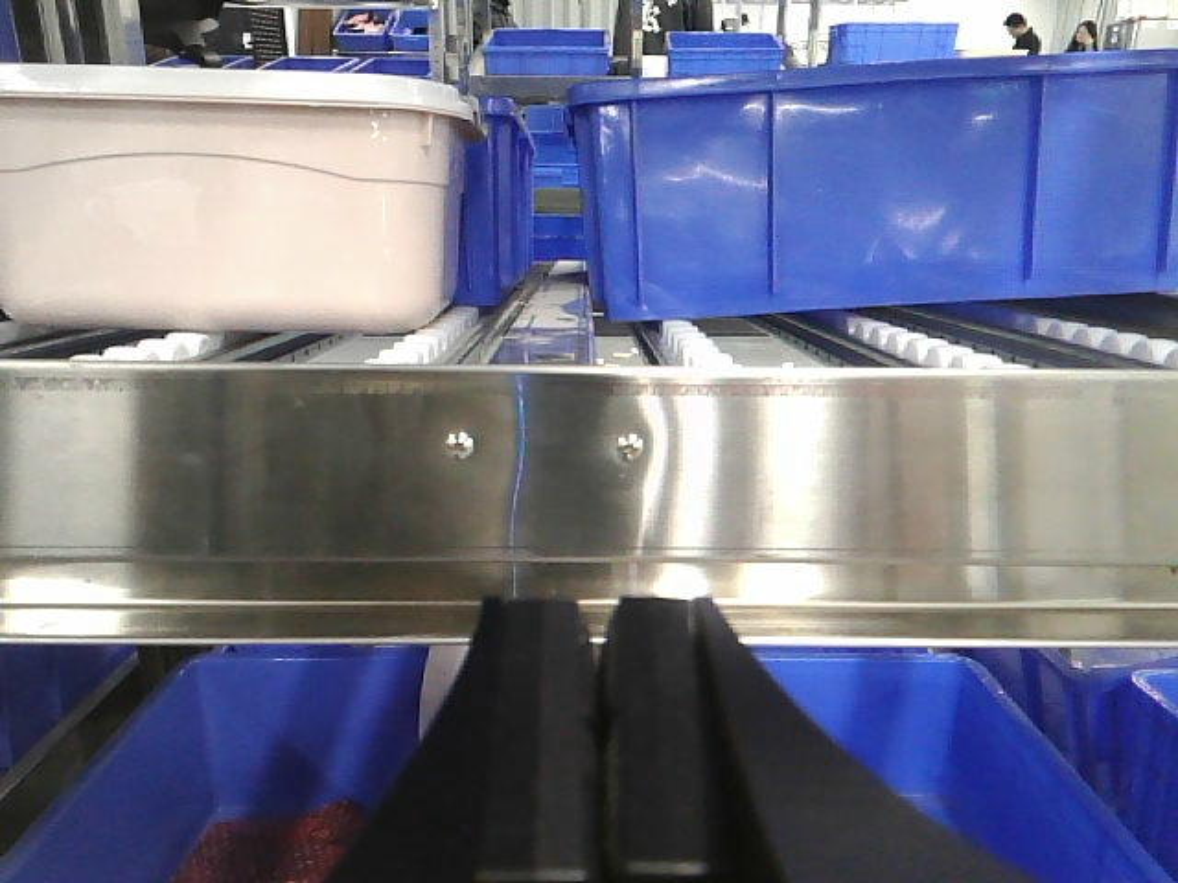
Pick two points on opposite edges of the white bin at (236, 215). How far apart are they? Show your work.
Actual size ≈ 15.1 cm
Edges: (234, 329), (239, 70)
Size in the image = √((239 − 234)² + (329 − 70)²) = 259 px
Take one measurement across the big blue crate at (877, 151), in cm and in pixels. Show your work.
Actual size ≈ 16.8 cm
Edges: (872, 66), (886, 305)
Size in the image = √((886 − 872)² + (305 − 66)²) = 239 px
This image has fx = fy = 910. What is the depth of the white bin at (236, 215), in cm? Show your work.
Depth = focal length × actual size ÷ size in the image = 910 × 15.1 ÷ 259 = 53.1 cm
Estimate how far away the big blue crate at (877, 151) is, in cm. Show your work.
Depth = focal length × actual size ÷ size in the image = 910 × 16.8 ÷ 239 = 64.0 cm
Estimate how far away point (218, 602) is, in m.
0.32
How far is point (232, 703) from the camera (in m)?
0.87
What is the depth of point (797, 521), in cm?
31.4
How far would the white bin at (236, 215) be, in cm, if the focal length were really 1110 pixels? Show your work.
Depth = focal length × actual size ÷ size in the image = 1110 × 15.1 ÷ 259 = 64.7 cm
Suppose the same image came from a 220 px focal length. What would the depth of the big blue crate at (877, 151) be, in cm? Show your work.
Depth = focal length × actual size ÷ size in the image = 220 × 16.8 ÷ 239 = 15.5 cm
